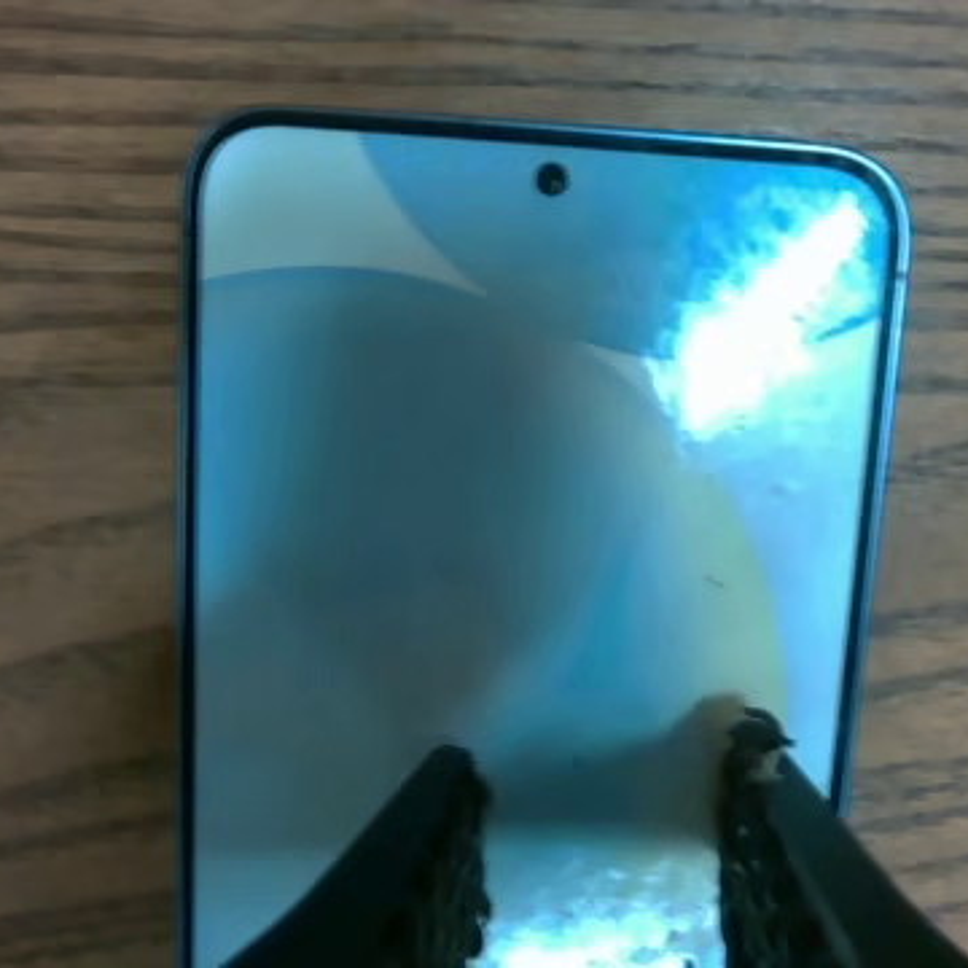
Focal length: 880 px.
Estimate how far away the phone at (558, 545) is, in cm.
9.8
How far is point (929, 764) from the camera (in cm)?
10.8
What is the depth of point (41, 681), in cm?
10.1
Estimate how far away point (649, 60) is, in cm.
9.6
